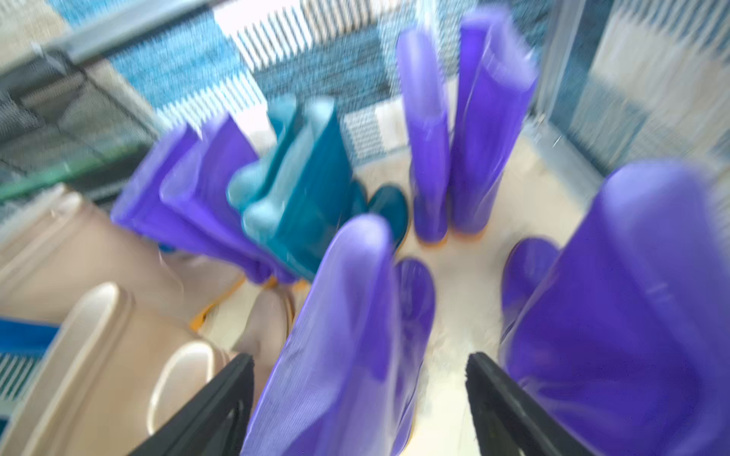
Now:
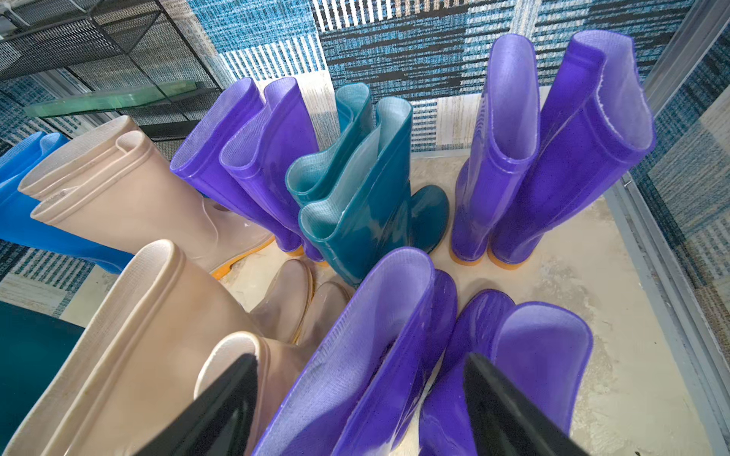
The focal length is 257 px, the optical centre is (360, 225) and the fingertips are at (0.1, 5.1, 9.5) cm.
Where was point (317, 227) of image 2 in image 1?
[262, 229]
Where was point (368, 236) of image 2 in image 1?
[319, 229]
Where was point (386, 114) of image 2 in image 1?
[313, 111]
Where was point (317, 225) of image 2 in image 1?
[261, 227]
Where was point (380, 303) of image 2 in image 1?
[346, 280]
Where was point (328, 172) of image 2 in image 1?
[267, 176]
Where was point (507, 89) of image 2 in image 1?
[418, 72]
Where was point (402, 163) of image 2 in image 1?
[339, 154]
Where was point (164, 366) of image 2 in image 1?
[123, 416]
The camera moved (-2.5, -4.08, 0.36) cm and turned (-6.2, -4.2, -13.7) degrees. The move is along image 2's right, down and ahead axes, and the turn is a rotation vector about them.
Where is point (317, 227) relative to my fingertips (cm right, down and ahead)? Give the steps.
In image 1: (262, 229)
Lens distortion: small
With the camera's turn undone = (262, 229) rotated by (6.2, 4.2, 13.7) degrees = (287, 181)
Disparity in y = 181 − 227 = -46 px
Pixels from centre = 181 − 225 = -44 px
Depth = (focal length × move down − pixels from centre × move ahead) ÷ disparity = (257 × (-4.08) − (-44) × 0.36) ÷ (-46) = (-1048.56 − (-15.84)) ÷ (-46) = -1032.72 ÷ (-46) = 22.5 cm
Right of the camera = (x − centre x) × depth ÷ focal length = (317 − 360) × 22.5 ÷ 257 = -3.8 cm
Down from the camera = (y − centre y) × depth ÷ focal length = (227 − 225) × 22.5 ÷ 257 = 0.2 cm
From the fingertips = (right, down, depth) − fingertips = (-3.8, 0.2, 22.5) − (0.1, 5.1, 9.5) = (-3.9, -4.9, 13.0) cm
Between the fingers? no
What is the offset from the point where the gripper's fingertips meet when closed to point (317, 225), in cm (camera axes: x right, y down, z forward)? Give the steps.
In image 1: (261, 227)
Lens distortion: small
With the camera's turn undone = (261, 227) rotated by (6.2, 4.2, 13.7) degrees = (287, 179)
Disparity in y = 179 − 225 = -46 px
Pixels from centre = 179 − 225 = -46 px
Depth = (focal length × move down − pixels from centre × move ahead) ÷ disparity = (257 × (-4.08) − (-46) × 0.36) ÷ (-46) = (-1048.56 − (-16.56)) ÷ (-46) = -1032 ÷ (-46) = 22.4 cm
Right of the camera = (x − centre x) × depth ÷ focal length = (317 − 360) × 22.4 ÷ 257 = -3.7 cm
Down from the camera = (y − centre y) × depth ÷ focal length = (225 − 225) × 22.4 ÷ 257 = 0.0 cm
From the fingertips = (right, down, depth) − fingertips = (-3.7, 0.0, 22.4) − (0.1, 5.1, 9.5) = (-3.8, -5.1, 12.9) cm
Between the fingers? no
